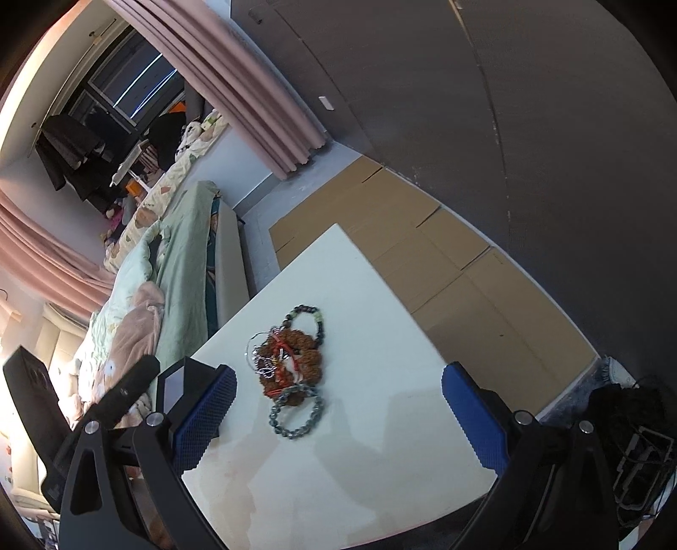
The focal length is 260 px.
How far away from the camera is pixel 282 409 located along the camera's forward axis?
272 millimetres

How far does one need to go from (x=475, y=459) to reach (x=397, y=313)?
0.513 feet

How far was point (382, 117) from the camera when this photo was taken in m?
0.746

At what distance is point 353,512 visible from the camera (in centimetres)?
17.3

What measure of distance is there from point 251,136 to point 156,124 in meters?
1.008

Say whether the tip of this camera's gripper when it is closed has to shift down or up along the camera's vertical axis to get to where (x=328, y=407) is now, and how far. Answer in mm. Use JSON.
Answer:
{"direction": "down", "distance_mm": 83}

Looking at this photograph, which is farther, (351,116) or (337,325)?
(351,116)

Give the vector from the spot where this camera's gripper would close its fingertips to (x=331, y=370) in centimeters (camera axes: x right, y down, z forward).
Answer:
(-0.8, 4.8, 13.4)

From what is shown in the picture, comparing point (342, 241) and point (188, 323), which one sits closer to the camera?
point (342, 241)

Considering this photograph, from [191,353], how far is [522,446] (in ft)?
2.154

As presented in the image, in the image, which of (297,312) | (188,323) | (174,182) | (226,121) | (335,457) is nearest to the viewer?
(335,457)

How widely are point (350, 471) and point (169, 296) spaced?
2.317ft

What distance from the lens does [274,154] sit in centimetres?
144.7

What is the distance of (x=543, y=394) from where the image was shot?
0.432m

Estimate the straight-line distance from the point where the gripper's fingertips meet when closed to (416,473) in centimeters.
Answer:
13.7

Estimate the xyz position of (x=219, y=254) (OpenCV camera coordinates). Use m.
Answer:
(-0.514, -0.153, 1.043)

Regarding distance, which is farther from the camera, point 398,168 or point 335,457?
point 398,168

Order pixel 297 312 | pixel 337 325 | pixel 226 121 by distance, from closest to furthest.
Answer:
pixel 337 325 → pixel 297 312 → pixel 226 121

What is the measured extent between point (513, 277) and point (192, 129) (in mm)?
2022

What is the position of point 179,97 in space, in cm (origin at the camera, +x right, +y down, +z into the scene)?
(-150.8, -182.1, 160.1)

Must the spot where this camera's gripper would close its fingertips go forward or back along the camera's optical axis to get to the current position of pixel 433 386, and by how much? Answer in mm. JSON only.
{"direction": "forward", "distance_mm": 68}

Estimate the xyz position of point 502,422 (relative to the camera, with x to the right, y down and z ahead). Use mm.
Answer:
(54, 44, 64)

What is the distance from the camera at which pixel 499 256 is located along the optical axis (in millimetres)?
657

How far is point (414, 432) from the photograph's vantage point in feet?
0.615

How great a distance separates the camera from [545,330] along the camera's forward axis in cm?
49.5

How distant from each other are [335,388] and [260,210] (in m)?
1.639

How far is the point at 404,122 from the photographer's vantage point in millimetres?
652
